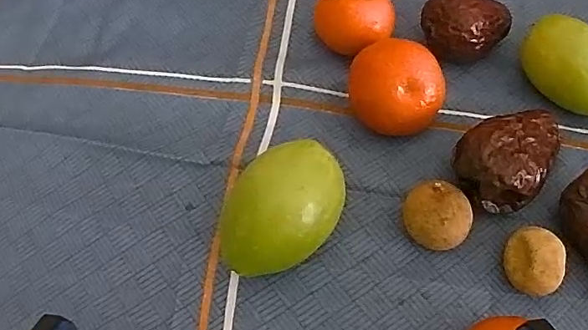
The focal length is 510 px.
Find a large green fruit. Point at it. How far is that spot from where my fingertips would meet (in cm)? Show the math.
Where the fingertips would meet: at (288, 301), depth ≈ 13.1 cm
Large green fruit: at (283, 205), depth ≈ 16.8 cm
Ahead = object depth − fingertip depth = 16.8 − 13.1 = 3.7 cm
Right of the fingertips ≈ -0.2 cm
Down from the fingertips ≈ -2.2 cm
Distance = √(ahead² + right² + down²) = √(3.7² + (-0.2)² + (-2.2)²) = 4.3 cm
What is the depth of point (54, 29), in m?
0.254
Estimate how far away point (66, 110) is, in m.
0.230
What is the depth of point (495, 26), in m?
0.209
